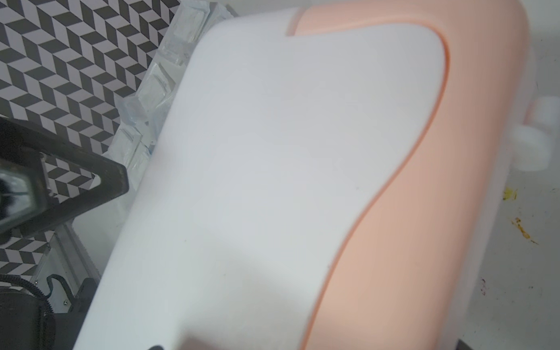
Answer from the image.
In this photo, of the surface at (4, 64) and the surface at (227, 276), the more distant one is the surface at (4, 64).
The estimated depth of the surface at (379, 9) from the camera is 3.7 inches.
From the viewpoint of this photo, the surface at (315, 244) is 2.9 inches away.
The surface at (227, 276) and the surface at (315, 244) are 1.3 inches apart.
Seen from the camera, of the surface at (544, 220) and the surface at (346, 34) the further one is the surface at (544, 220).
